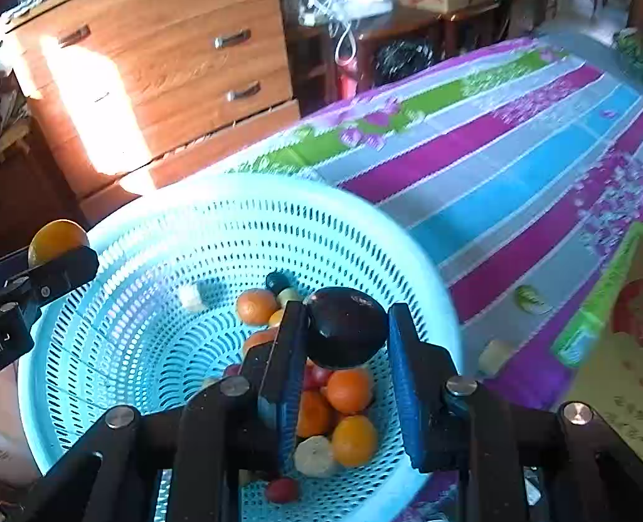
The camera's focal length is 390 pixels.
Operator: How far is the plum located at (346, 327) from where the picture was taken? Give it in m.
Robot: about 0.114 metres
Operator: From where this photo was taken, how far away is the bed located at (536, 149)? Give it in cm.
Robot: about 51.1 centimetres
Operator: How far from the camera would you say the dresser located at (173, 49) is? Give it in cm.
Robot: about 85.9 centimetres
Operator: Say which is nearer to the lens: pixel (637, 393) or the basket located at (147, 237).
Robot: pixel (637, 393)
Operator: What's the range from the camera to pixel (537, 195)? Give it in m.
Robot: about 0.457 metres
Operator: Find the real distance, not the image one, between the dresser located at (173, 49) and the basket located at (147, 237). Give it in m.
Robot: about 0.775 metres
